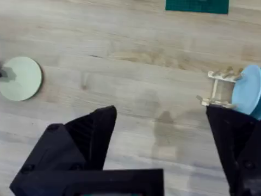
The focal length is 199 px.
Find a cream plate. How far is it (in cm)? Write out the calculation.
Position in the image: (21, 79)
Opposite edges: (20, 56), (20, 100)
Apparent size = 100 - 56 = 44 px
True size ≈ 11.6 cm
Distance from the camera = focal length · true size / apparent size = 199 · 11.6 / 44 = 52.5 cm
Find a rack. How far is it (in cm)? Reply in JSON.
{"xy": [218, 89], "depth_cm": 48.2}
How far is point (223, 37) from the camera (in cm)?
50.0
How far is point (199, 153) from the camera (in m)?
0.468
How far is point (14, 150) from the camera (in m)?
0.494
